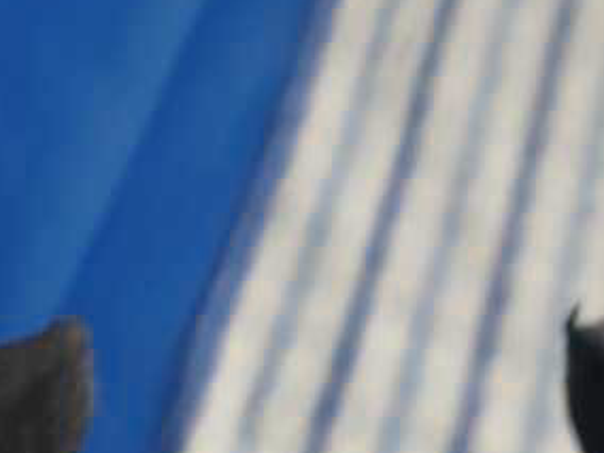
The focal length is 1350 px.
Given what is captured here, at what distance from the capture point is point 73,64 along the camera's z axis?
326 mm

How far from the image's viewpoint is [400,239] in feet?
1.001

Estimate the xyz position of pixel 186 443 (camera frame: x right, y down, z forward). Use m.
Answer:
(-0.024, 0.045, 0.278)

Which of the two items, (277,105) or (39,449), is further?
(277,105)

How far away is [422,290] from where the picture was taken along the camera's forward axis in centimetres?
29.9

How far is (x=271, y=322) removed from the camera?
0.293 metres

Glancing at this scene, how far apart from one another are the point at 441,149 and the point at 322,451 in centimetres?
8.1

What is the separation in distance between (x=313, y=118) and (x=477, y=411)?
82 mm

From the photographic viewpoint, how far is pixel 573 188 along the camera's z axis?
1.025ft

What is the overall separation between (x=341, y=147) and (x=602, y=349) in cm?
17.8

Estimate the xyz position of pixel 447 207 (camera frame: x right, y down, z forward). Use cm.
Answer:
(3.3, -0.4, 31.0)

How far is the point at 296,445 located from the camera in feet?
0.913

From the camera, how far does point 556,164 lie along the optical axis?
1.035ft

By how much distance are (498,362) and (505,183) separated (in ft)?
0.149

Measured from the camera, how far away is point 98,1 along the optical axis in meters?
0.337

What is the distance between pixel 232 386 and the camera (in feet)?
0.934

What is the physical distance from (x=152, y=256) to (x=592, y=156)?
0.105m

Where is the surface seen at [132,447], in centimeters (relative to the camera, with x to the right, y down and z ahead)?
(-3.5, 4.6, 27.7)

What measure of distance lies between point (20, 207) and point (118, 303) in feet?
0.110
